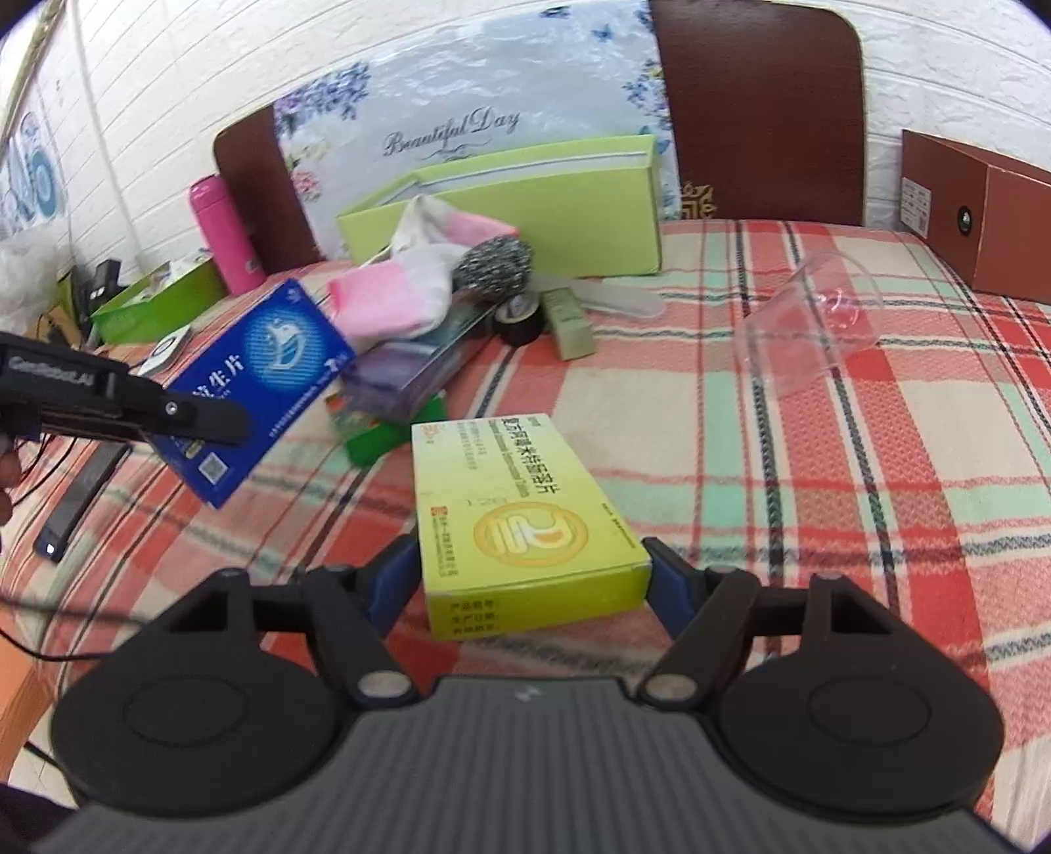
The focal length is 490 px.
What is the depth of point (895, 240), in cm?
34.6
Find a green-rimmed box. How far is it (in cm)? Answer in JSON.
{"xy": [133, 318], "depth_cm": 56.8}
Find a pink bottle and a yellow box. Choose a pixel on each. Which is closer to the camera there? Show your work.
Pink bottle: pixel (221, 223), depth ≈ 56.9 cm
Yellow box: pixel (523, 544), depth ≈ 12.3 cm
Comparison: 12.3 < 56.9
Closer to the camera: yellow box
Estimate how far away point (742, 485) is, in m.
0.201
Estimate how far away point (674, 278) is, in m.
0.357
